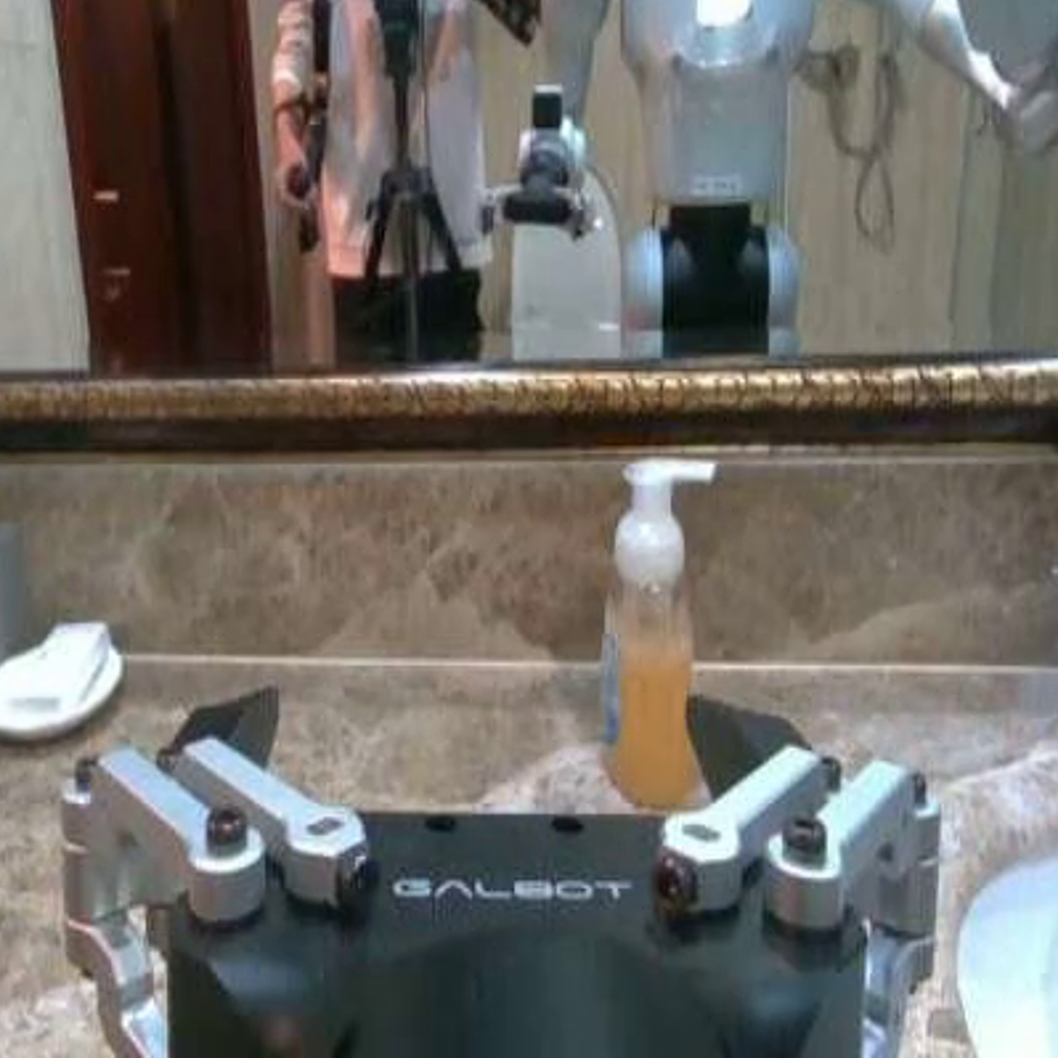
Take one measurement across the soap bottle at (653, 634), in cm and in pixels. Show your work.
Real size ~ 5.1 cm
Edge pixels: (606, 632), (694, 636)
Size in the image = sqrt((694 - 606)**2 + (636 - 632)**2) = 88 px
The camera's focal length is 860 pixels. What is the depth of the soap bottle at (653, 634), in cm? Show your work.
Depth = focal length * real size / size in the image = 860 * 5.1 / 88 = 49.8 cm
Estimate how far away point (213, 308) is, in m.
2.013
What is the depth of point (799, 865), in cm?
11.8
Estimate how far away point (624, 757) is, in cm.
51.6
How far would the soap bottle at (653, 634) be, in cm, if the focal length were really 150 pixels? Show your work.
Depth = focal length * real size / size in the image = 150 * 5.1 / 88 = 8.7 cm
